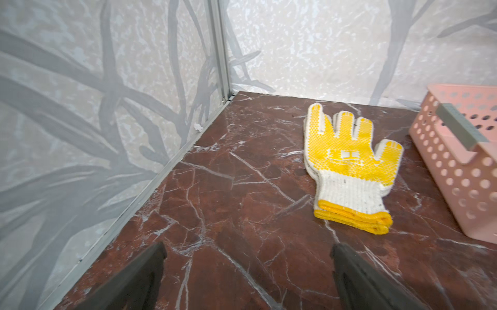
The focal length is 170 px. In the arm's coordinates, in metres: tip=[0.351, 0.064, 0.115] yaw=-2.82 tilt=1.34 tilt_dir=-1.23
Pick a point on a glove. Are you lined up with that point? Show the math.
Glove: at (349, 166)
Going straight down, the gripper lands at: (253, 303)
Gap right in the picture ≈ 0.143 m
Gap up in the picture ≈ 0.142 m
Picture right, in the arm's axes = (cos(yaw), sin(yaw)) = (cos(-2.82), sin(-2.82)) = (-0.949, -0.316)
Picture up, in the arm's axes = (-sin(yaw), cos(yaw)) = (0.316, -0.949)
Move = gap right * picture right + gap up * picture up = 0.143 * (-0.949, -0.316) + 0.142 * (0.316, -0.949) = (-0.091, -0.180) m
Goal = tip + move = (0.351, 0.064) + (-0.091, -0.180) = (0.260, -0.116) m
Length of the move = sqrt((-0.091)^2 + (-0.180)^2) = 0.202 m
Lined up (within 0.02 m)? 0.202 >= 0.02, so no
